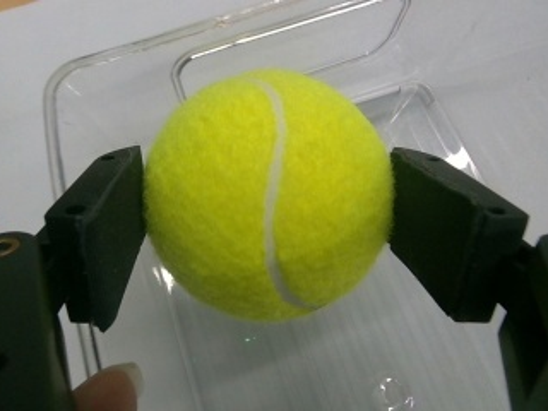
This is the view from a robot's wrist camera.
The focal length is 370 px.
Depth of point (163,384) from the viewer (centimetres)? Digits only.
13.9
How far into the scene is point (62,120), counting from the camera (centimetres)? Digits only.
18.3
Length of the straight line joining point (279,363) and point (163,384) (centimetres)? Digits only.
4.5
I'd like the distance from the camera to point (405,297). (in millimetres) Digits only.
155
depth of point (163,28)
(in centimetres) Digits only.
20.6
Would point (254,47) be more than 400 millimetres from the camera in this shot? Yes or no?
No
